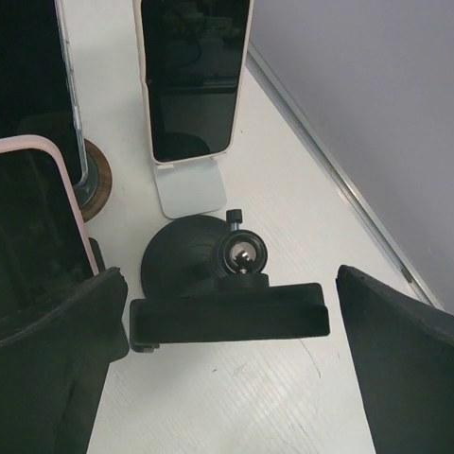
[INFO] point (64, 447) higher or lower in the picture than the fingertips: lower
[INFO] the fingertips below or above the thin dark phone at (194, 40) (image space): below
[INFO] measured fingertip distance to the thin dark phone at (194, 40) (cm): 17.0
